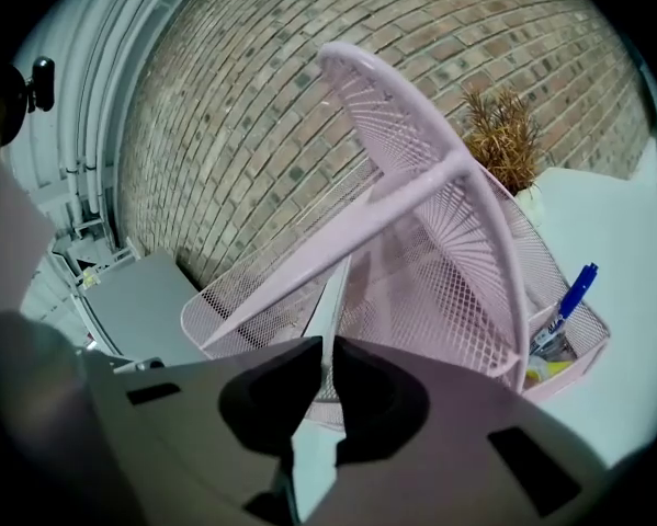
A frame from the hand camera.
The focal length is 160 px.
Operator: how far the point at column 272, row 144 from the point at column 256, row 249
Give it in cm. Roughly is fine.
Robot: About 36 cm
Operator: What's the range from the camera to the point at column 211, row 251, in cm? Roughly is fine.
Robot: About 66 cm
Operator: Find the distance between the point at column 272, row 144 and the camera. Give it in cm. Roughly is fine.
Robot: About 39 cm
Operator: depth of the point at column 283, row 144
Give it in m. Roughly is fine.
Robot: About 0.38 m
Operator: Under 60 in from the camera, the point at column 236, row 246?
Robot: Yes
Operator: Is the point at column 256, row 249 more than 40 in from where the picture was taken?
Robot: No
